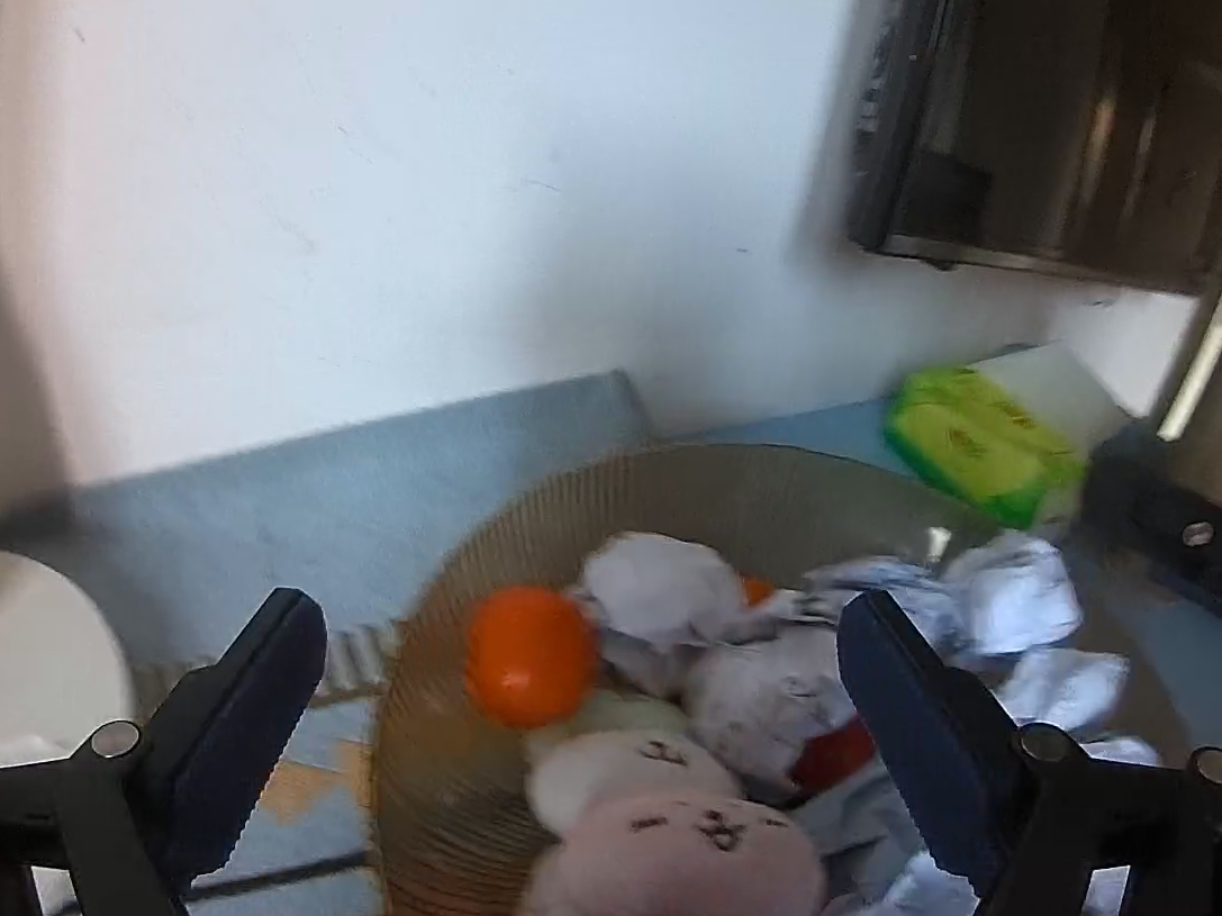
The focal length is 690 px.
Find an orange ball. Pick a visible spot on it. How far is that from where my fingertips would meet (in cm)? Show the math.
Where the fingertips would meet: pixel (573, 585), depth: about 13.1 cm
Orange ball: pixel (535, 656), depth: about 17.1 cm
Forward = object depth - fingertip depth = 17.1 - 13.1 = 4.0 cm
Right of the fingertips: about -1.0 cm
Down from the fingertips: about 3.0 cm
Distance = sqrt(forward^2 + right^2 + down^2) = sqrt(4.0^2 + (-1.0)^2 + 3.0^2) = 5.1 cm
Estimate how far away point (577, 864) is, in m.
0.11
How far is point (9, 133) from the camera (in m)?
0.16
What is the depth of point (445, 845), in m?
0.13
